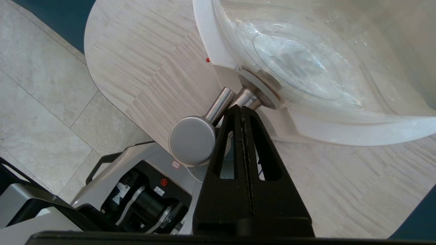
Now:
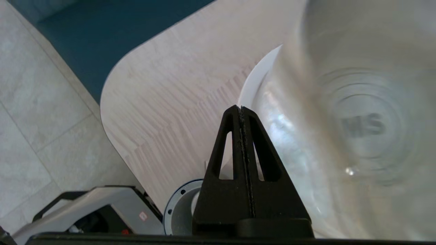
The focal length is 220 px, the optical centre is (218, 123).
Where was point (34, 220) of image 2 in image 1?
[87, 183]
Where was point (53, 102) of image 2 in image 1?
[68, 78]
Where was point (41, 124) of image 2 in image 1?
[65, 101]
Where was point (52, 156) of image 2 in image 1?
[84, 128]
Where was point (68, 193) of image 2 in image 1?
[107, 156]
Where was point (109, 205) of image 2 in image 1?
[143, 160]
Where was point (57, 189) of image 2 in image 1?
[98, 155]
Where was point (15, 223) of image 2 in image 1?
[75, 188]
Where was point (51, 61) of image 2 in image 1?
[51, 37]
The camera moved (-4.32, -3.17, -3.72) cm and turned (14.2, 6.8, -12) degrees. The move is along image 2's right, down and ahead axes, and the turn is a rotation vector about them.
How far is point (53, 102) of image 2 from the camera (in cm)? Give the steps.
Same point in image 1: (68, 78)
Lens distortion: small
Corrected for the turn = (68, 78) rotated by (-14.2, -6.8, 12) degrees = (41, 97)
Shift in x = 41 − 53 = -12 px
Pixels from centre = 41 − 218 = -177 px
Depth = (focal length × move right − pixels from centre × move ahead) ÷ shift = (220 × (-4.32) − (-177) × (-3.72)) ÷ (-12) = (-950.4 − 658.44) ÷ (-12) = -1608.84 ÷ (-12) = 134.1 cm
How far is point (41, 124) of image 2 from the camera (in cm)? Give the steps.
Same point in image 1: (65, 101)
Lens distortion: small
Corrected for the turn = (65, 101) rotated by (-14.2, -6.8, 12) degrees = (28, 119)
Shift in x = 28 − 41 = -13 px
Pixels from centre = 28 − 218 = -190 px
Depth = (focal length × move right − pixels from centre × move ahead) ÷ shift = (220 × (-4.32) − (-190) × (-3.72)) ÷ (-13) = (-950.4 − 706.8) ÷ (-13) = -1657.2 ÷ (-13) = 127.5 cm
